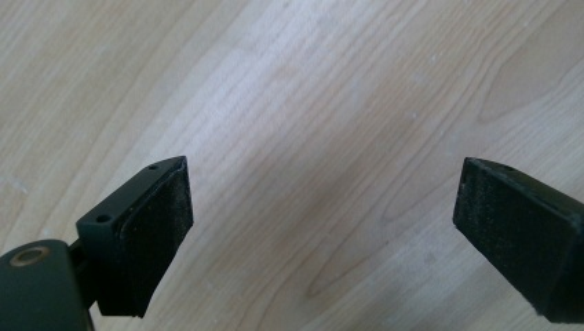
<question>What's the distance between pixel (x=73, y=98) and pixel (x=358, y=120)? Give it in centimeters. Just the number.</question>
<answer>13.1</answer>
<question>Seen from the camera, which is farther off, pixel (x=369, y=144) or pixel (x=550, y=301)?</question>
<answer>pixel (x=369, y=144)</answer>
<question>Range to pixel (x=358, y=120)? Give it in centimeters. Just the number.</question>
<answer>13.0</answer>
